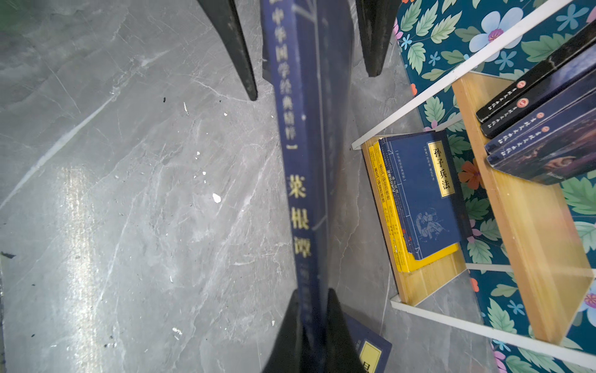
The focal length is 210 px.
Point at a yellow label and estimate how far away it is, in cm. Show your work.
Position in the image: (435, 146)
Endpoints: (434, 142), (448, 195)
Span in the image = sqrt((448 - 434)**2 + (195 - 142)**2) = 55 px
True span ~ 9.1 cm
Distance from the camera = focal length * true span / span in the image = 210 * 9.1 / 55 = 34.7 cm
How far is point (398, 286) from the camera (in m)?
0.367
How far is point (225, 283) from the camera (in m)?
0.273
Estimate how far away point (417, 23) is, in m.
0.562
